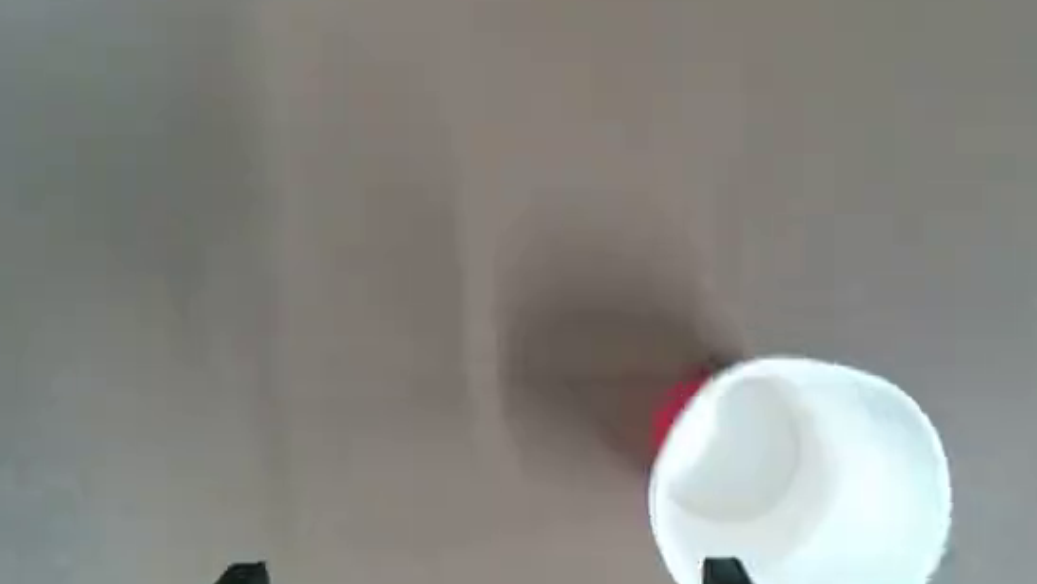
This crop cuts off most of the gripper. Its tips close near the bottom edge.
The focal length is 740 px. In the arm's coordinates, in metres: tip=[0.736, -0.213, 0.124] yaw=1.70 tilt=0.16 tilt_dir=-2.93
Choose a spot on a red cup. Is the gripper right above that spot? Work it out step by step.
Red cup: pixel (800, 501)
Spot straight below the gripper: (516, 469)
Gap right in the image: about 0.102 m
Gap up in the image: about -0.012 m
Image right, in the arm's axes = (cos(yaw), sin(yaw)) = (cos(1.70), sin(1.70)) = (-0.129, 0.992)
Image up, in the arm's axes = (-sin(yaw), cos(yaw)) = (-0.992, -0.129)
Move = gap right * image right + gap up * image up = 0.102 * (-0.129, 0.992) + (-0.012) * (-0.992, -0.129) = (-0.001, 0.103) m
Goal = tip + move = (0.736, -0.213) + (-0.001, 0.103) = (0.735, -0.110) m
Distance to move = sqrt((-0.001)^2 + 0.103^2) = 0.103 m
Lined up (within 0.02 m)? 0.103 >= 0.02, so no
